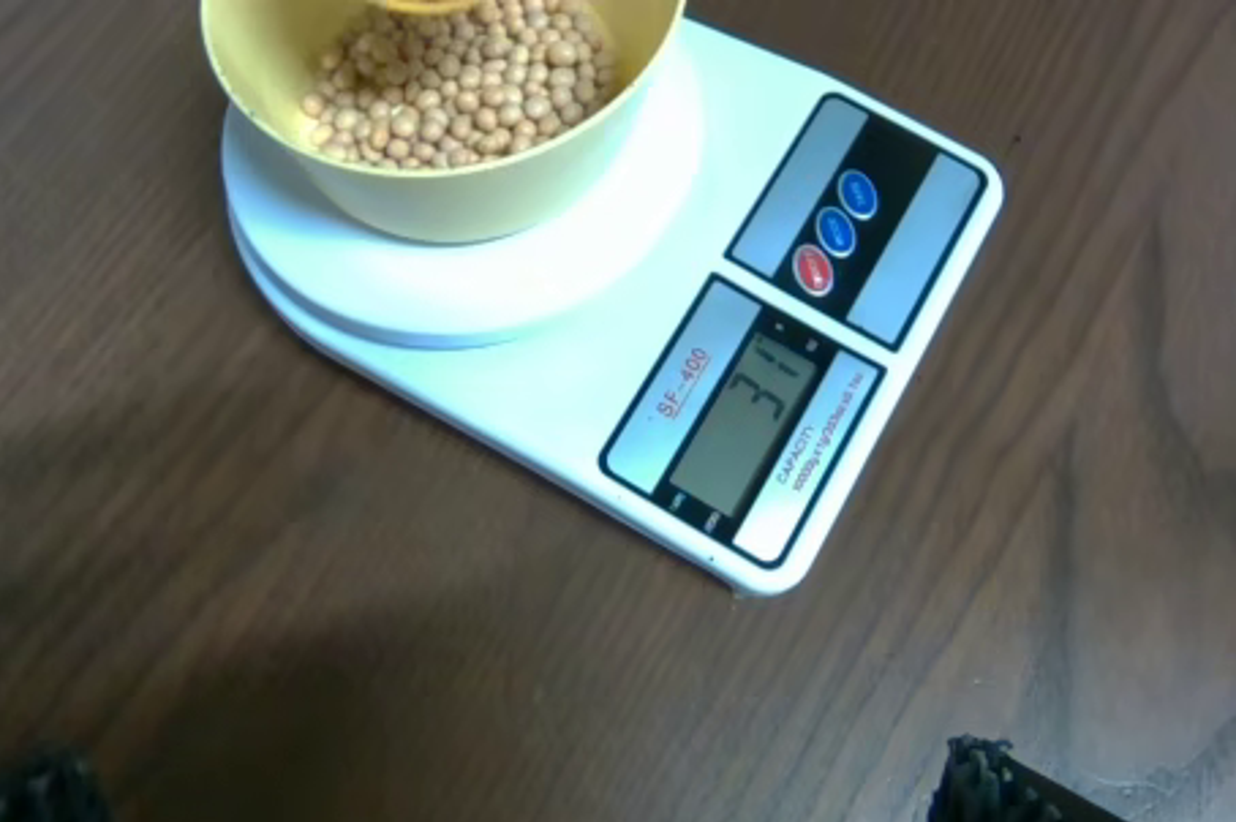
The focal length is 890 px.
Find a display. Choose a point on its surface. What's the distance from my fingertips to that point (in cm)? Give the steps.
Where the fingertips would meet: pixel (513, 804), depth ~ 9.5 cm
Display: pixel (769, 385), depth ~ 24.3 cm
Ahead = object depth - fingertip depth = 24.3 - 9.5 = 14.8 cm
Right of the fingertips ~ 6.9 cm
Down from the fingertips ~ -6.3 cm
Total distance = sqrt(ahead**2 + right**2 + down**2) = sqrt(14.8**2 + 6.9**2 + (-6.3)**2) = 17.5 cm
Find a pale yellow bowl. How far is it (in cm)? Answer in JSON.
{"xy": [483, 202], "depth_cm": 21.4}
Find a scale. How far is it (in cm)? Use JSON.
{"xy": [671, 344], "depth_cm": 24.7}
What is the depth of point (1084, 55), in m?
0.289
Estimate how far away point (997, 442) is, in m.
0.249
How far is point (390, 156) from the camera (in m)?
0.243
